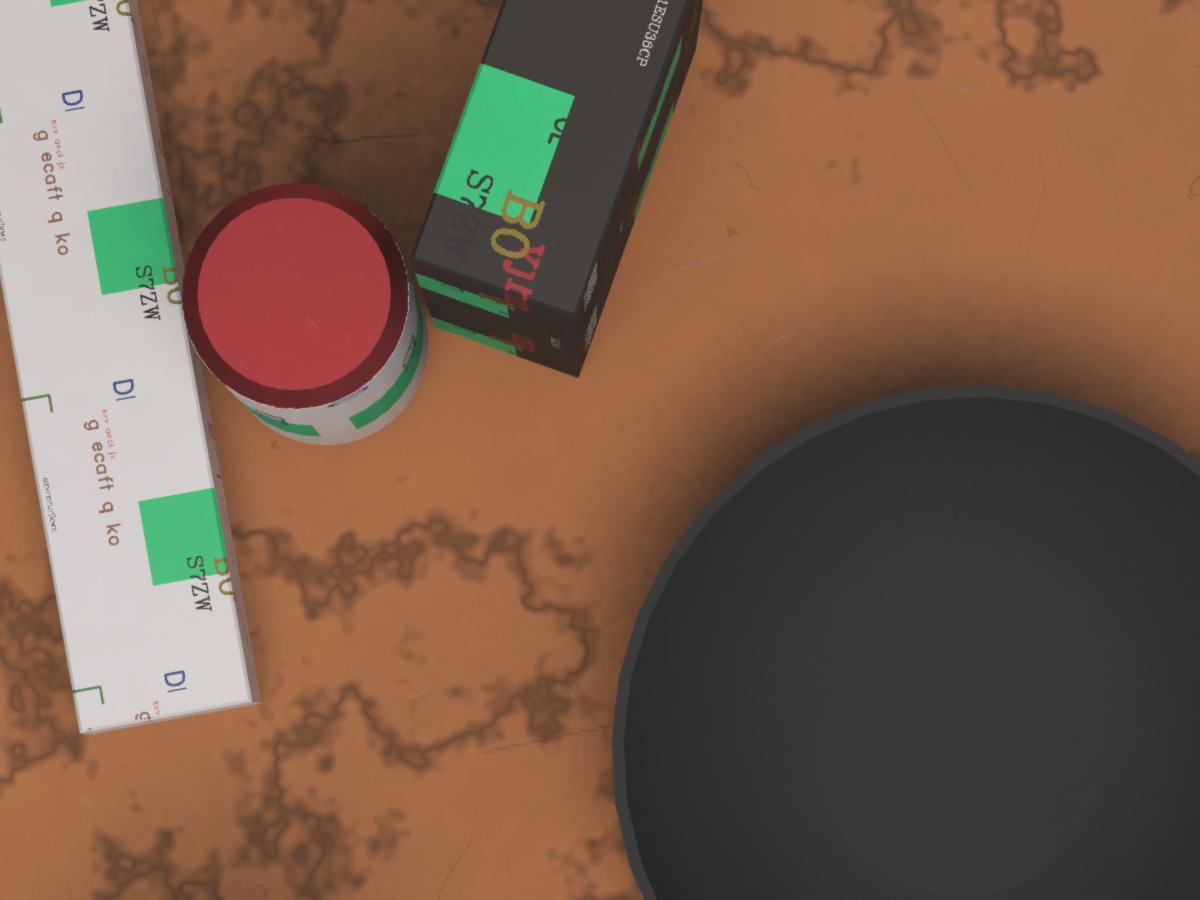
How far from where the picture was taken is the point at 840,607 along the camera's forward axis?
1192mm

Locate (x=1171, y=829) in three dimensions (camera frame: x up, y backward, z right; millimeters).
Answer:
(-98, -1182, 147)

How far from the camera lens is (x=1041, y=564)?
1.190m

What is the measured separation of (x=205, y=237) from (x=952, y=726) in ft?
0.822

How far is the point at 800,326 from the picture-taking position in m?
1.203

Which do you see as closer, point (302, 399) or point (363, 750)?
point (302, 399)

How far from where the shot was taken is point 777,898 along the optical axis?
1178mm

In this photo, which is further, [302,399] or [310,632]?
[310,632]

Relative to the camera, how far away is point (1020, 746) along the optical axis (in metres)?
1.192

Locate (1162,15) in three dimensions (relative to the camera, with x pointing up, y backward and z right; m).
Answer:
(0.114, -1.209, 0.148)

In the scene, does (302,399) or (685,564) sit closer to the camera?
(302,399)

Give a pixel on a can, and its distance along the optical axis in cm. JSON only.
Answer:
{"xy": [306, 313], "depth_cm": 106.8}

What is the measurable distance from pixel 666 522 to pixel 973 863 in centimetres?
11.9

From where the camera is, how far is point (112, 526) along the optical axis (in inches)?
45.84

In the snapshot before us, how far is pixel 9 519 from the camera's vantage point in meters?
1.199

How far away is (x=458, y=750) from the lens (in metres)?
1.195

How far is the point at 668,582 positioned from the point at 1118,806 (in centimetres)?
14.1

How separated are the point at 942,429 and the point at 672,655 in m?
0.089
